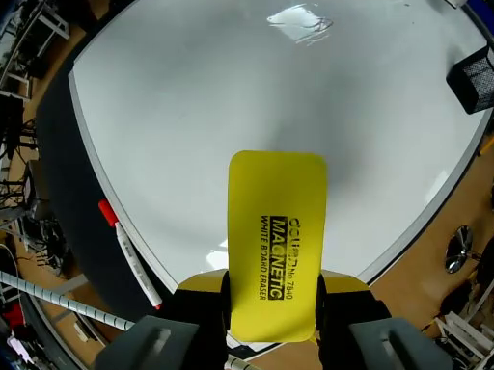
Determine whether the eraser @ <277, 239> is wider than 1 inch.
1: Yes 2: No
1

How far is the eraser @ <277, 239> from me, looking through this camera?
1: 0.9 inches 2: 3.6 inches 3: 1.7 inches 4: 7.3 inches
2

